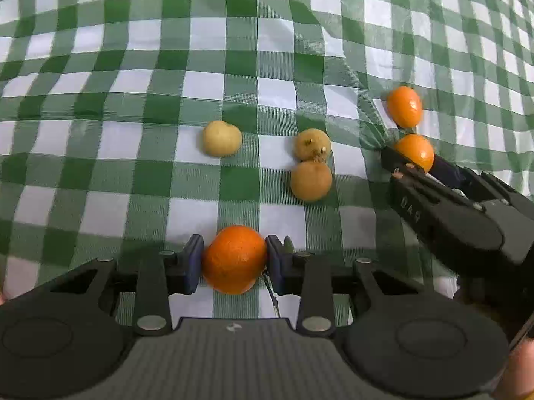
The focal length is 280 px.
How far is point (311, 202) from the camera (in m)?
0.199
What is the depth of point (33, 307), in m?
0.054
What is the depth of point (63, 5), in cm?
21.7
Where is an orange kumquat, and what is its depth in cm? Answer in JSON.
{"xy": [234, 259], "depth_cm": 12.5}
